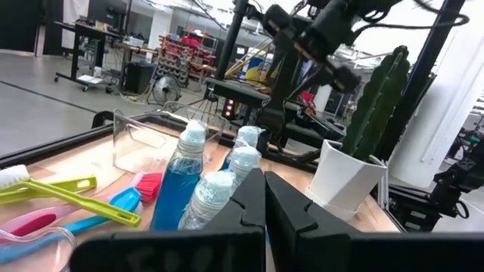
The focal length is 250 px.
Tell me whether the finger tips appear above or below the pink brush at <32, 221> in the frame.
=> Above
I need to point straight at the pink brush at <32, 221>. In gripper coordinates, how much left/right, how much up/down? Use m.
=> 0.251 left, 0.128 down
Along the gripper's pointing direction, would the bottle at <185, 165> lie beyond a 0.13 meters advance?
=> Yes
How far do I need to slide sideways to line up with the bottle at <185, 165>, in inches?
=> 3.2 left
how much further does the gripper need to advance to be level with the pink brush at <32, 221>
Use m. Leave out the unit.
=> 0.129
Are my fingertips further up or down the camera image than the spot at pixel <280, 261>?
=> Up
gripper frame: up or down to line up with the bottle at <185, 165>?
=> down
